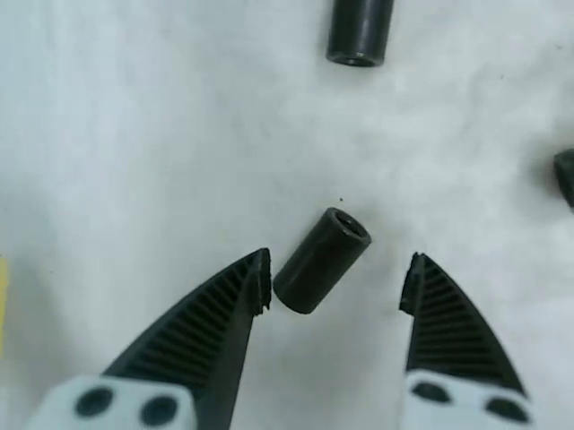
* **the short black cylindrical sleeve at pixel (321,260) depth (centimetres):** 14.1
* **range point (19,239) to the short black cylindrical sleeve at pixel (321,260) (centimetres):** 17.1
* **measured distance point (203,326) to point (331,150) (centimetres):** 8.1
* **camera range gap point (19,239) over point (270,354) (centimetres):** 4.9
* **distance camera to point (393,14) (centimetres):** 13.6
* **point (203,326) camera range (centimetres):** 9.9
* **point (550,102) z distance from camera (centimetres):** 12.6
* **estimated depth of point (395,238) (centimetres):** 14.6
